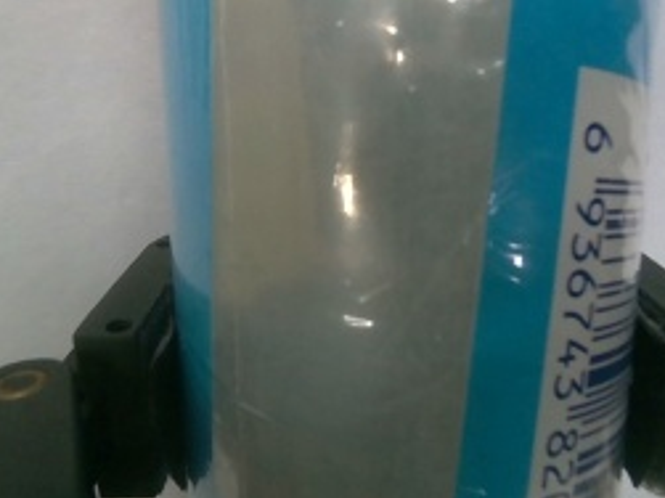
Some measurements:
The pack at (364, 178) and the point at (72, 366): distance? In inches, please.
1.7
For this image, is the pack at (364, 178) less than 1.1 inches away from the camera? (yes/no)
no
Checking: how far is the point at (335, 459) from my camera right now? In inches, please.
2.5
